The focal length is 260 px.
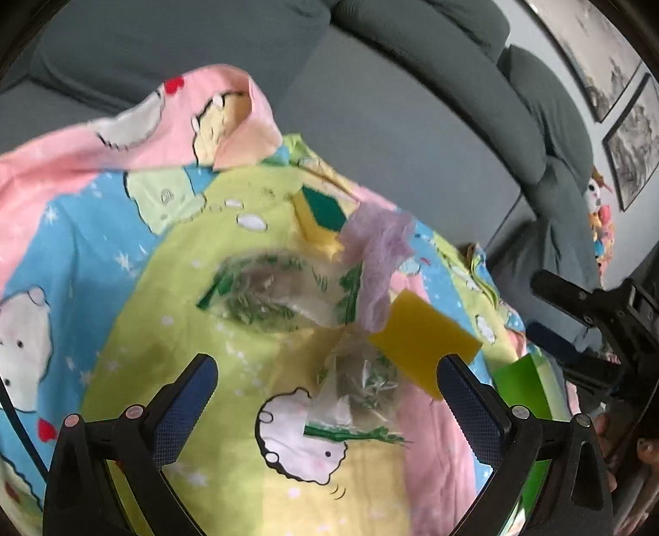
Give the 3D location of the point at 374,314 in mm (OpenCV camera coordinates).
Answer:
(31, 32, 179)

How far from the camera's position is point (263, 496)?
10.9 cm

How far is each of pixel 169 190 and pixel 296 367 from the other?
0.24 meters

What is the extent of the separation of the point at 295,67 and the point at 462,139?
43.9 centimetres

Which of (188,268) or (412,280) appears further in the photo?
(412,280)

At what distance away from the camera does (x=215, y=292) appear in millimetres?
176

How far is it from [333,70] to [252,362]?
56.3 centimetres

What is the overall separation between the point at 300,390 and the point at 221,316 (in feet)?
0.27

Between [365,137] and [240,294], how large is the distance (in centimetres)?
50.0

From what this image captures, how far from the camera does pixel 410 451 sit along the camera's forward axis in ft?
0.60

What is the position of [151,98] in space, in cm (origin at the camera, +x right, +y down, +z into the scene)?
(-17.1, -16.7, 17.2)

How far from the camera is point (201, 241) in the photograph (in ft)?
0.76

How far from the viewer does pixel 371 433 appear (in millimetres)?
133

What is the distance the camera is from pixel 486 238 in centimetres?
70.5

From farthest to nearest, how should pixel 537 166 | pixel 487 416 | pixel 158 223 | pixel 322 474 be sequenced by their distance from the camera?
pixel 537 166 → pixel 158 223 → pixel 322 474 → pixel 487 416

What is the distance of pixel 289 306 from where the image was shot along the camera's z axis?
164mm

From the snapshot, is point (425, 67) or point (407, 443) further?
point (425, 67)

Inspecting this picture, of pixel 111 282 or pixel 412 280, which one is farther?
pixel 412 280

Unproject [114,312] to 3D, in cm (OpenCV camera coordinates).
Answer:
(-15.5, 3.0, 14.1)

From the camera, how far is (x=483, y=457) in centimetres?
5.8

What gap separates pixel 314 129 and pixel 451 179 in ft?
1.19

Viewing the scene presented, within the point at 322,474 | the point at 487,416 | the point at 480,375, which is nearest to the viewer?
the point at 487,416

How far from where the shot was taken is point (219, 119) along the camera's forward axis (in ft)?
0.98
